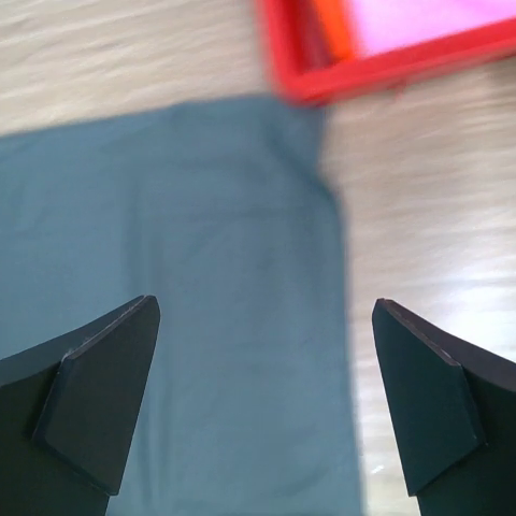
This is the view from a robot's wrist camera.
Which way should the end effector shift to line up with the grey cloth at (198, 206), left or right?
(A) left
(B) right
(A)
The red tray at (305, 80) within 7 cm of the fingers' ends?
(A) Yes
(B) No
(B)
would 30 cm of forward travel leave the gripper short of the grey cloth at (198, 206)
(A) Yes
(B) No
(B)
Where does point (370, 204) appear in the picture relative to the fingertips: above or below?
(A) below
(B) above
(B)
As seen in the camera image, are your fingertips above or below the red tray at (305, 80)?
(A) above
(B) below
(B)
